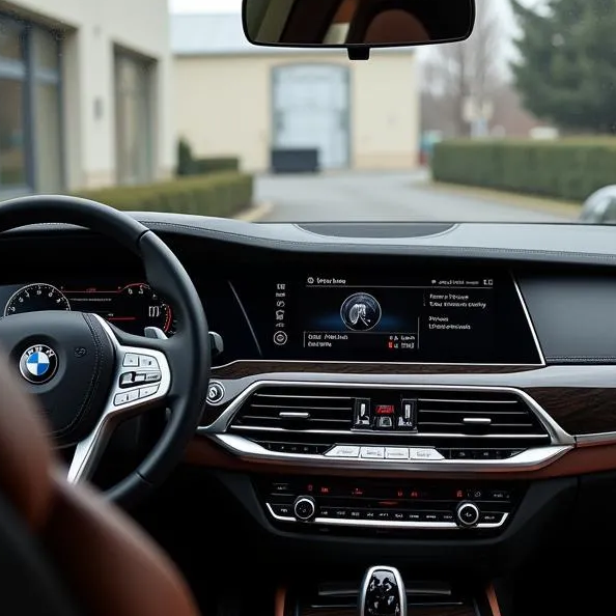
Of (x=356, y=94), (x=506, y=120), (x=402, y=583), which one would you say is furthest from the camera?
(x=356, y=94)

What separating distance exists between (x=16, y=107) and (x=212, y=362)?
6.44 metres

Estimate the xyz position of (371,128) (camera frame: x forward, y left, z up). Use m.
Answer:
(10.40, -0.57, 1.61)

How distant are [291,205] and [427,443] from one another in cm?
120

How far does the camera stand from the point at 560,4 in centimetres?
1997

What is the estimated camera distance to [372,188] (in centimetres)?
551

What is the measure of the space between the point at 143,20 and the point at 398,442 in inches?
423

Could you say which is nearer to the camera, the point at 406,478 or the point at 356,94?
the point at 406,478

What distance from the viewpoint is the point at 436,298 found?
2970 millimetres

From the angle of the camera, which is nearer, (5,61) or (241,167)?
(5,61)

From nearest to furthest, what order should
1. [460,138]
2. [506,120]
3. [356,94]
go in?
1. [460,138]
2. [506,120]
3. [356,94]

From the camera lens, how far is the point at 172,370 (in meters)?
2.11

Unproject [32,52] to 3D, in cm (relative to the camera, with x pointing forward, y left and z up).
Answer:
(929, 216, 201)

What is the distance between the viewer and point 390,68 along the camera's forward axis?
35.2 ft

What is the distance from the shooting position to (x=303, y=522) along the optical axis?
2.94m

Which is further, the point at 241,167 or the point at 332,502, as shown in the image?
the point at 241,167

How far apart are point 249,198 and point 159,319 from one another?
2.72 metres

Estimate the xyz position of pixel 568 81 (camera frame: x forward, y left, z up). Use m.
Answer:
(18.12, -4.09, 3.54)

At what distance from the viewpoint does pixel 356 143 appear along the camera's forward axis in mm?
9985

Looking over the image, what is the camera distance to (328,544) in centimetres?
295

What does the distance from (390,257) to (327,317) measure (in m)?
0.22

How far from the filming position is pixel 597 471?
2892 mm

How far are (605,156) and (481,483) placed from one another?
8492 mm
